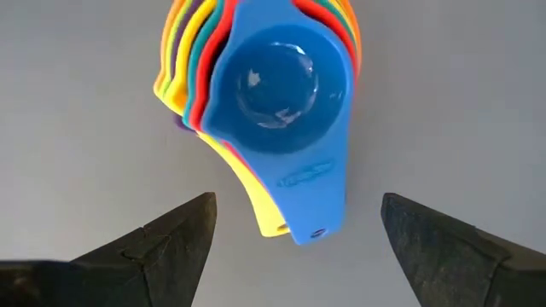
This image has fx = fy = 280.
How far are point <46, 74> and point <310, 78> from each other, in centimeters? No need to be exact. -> 17 cm
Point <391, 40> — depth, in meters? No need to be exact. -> 0.17 m
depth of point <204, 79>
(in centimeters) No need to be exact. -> 10 cm
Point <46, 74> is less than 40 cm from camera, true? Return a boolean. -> true
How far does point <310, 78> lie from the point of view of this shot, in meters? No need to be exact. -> 0.11 m
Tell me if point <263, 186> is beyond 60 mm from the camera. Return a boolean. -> true
